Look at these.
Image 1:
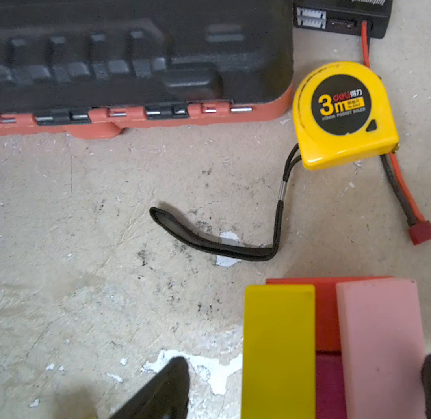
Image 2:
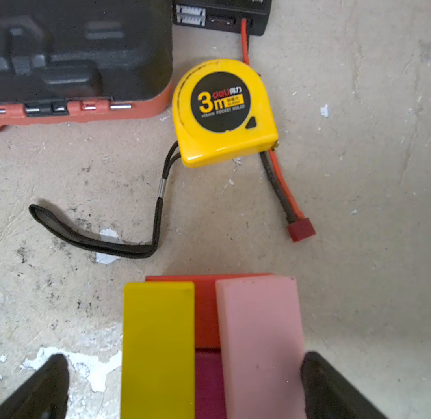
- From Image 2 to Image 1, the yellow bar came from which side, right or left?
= left
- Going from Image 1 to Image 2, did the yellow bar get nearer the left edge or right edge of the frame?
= left edge
